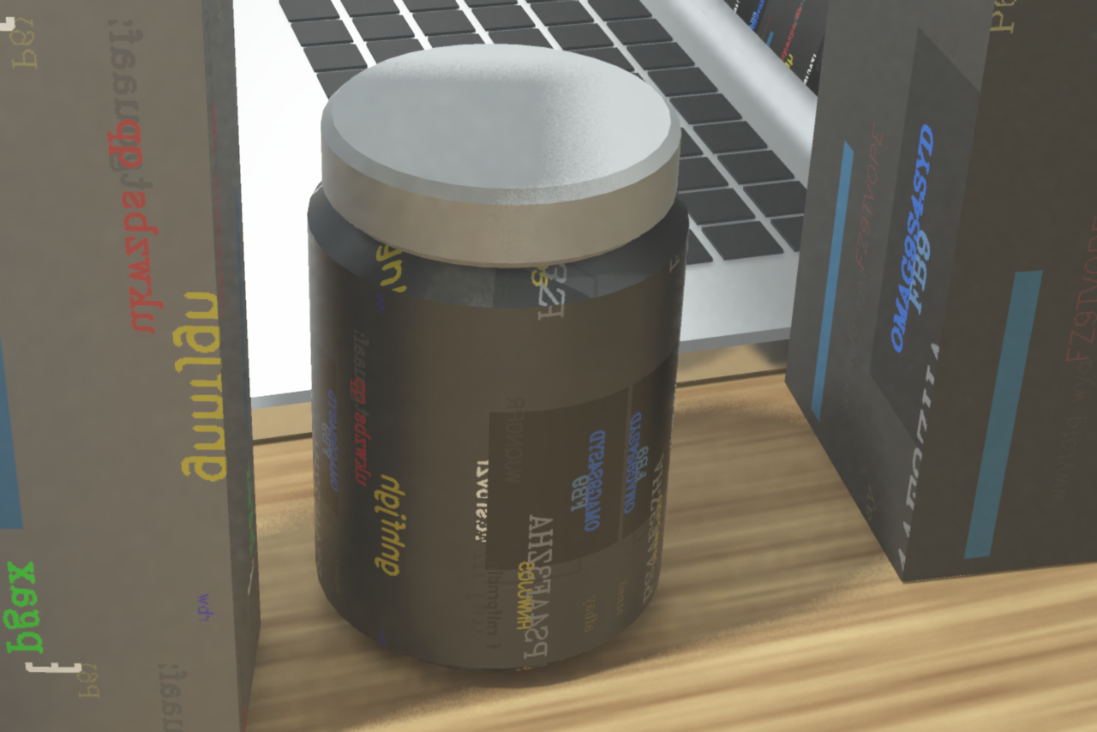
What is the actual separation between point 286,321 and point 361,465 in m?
0.114

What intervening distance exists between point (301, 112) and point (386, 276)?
237 millimetres

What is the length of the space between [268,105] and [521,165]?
249 millimetres

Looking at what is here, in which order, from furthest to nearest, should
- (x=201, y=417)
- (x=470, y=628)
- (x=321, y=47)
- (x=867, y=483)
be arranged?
(x=321, y=47) → (x=867, y=483) → (x=470, y=628) → (x=201, y=417)

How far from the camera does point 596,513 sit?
38.0cm

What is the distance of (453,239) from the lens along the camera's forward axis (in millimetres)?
348

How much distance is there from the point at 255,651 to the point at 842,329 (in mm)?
144

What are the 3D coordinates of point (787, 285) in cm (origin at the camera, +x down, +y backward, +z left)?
(-2.0, -50.9, -5.8)

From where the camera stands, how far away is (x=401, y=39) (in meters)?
0.628

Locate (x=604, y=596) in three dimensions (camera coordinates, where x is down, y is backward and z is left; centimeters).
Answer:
(4.3, -39.3, -1.1)

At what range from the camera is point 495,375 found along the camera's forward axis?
1.173 ft

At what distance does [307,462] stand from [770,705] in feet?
0.400

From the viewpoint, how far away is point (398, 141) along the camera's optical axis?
35.7 cm

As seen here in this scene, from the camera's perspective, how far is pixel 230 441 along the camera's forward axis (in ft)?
1.141

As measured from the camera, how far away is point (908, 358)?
0.414 meters

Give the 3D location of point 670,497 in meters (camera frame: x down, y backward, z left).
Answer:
(0.029, -0.452, -0.026)

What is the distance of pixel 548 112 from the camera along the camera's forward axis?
1.213ft

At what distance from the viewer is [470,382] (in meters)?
0.359

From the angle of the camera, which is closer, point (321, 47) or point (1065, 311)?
point (1065, 311)

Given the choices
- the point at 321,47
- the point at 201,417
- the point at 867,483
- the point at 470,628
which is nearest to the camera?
the point at 201,417

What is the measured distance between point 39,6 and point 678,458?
0.208 metres

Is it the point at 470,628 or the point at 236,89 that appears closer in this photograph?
the point at 236,89

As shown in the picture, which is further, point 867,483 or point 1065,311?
point 867,483
